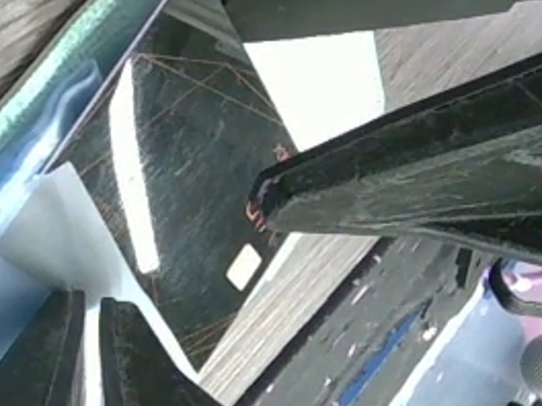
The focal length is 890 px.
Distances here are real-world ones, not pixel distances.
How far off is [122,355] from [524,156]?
0.064 metres

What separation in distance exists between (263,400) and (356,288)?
0.056 m

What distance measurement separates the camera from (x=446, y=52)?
29.5 centimetres

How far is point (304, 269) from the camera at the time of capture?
0.262 metres

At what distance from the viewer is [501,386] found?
2.295 feet

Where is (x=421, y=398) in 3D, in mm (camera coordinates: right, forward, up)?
(73, 468, -99)

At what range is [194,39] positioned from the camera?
151 mm

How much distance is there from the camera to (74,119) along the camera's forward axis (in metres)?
0.134

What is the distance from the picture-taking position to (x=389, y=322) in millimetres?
364

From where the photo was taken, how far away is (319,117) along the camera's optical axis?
0.204m

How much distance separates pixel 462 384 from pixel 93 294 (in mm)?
440

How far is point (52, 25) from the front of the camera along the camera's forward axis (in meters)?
0.129

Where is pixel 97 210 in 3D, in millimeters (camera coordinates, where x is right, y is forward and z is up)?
(-29, 144, -1)

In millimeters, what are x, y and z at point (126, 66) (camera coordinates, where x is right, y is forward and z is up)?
(-23, 139, 22)

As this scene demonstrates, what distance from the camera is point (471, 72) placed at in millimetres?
329

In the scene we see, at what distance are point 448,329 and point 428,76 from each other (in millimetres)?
191
